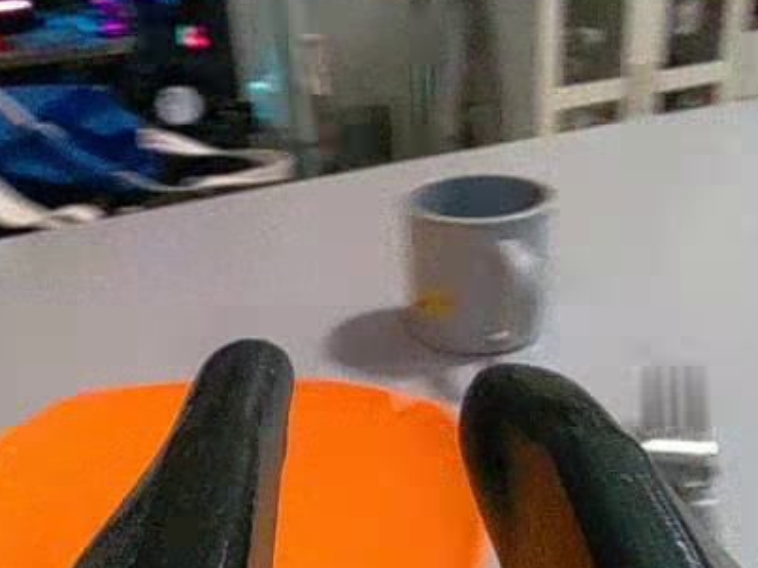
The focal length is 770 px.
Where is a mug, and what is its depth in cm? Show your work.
Location: (479, 227)
Endpoints: (411, 265), (545, 265)
Size in the image = 545 - 411 = 134 px
Actual size ≈ 6.7 cm
Depth = focal length · actual size / size in the image = 770 · 6.7 / 134 = 38.5 cm
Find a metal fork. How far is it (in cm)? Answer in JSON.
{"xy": [677, 434], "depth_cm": 32.6}
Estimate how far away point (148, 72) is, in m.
0.948
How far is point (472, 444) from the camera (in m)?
0.099
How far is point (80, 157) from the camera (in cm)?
80.1
